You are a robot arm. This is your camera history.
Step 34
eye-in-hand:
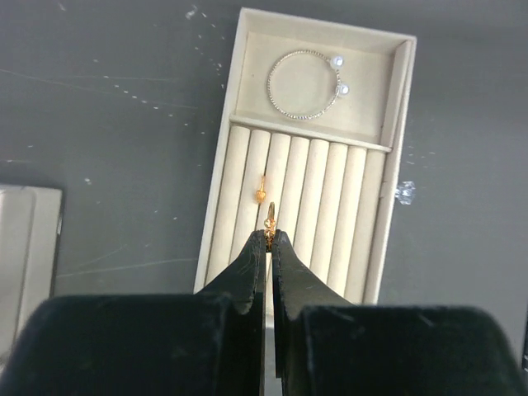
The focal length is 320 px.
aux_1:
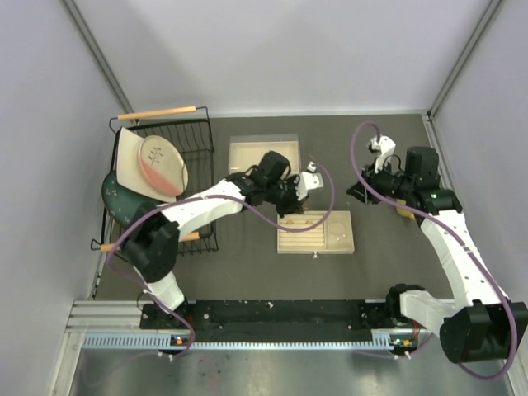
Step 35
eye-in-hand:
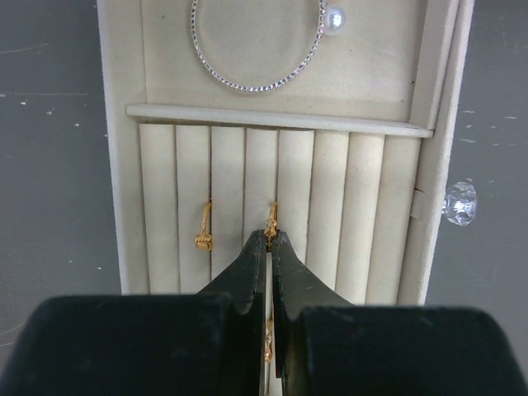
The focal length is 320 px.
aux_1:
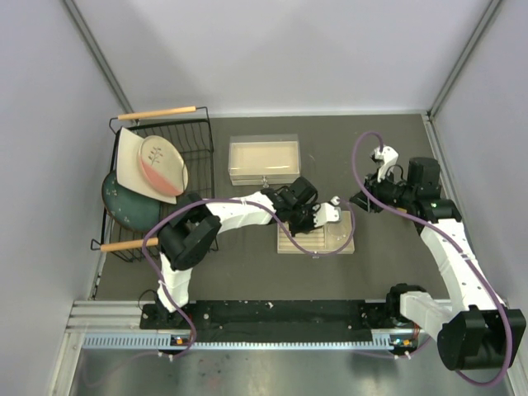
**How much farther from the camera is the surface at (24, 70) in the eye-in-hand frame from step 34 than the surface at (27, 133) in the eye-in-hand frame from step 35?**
3.9 inches

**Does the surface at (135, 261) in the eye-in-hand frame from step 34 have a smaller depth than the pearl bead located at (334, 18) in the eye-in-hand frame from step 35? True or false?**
false

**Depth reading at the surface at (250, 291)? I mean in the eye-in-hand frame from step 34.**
approximately 3.2 inches

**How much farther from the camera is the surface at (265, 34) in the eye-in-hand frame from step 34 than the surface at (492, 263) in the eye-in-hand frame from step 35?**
3.8 inches

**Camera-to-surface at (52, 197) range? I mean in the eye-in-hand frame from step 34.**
approximately 9.5 inches

